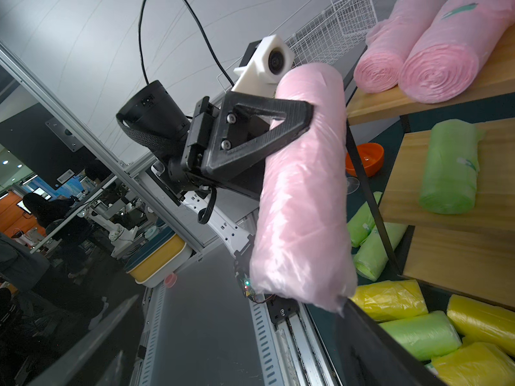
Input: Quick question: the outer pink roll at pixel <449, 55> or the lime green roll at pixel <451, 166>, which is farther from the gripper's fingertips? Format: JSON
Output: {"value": "lime green roll"}
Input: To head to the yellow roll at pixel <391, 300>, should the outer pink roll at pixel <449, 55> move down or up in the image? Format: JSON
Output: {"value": "down"}
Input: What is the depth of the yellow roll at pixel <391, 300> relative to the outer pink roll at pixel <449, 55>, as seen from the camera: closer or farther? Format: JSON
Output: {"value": "farther"}
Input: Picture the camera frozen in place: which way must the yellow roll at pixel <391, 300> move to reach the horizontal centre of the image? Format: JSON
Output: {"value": "left"}
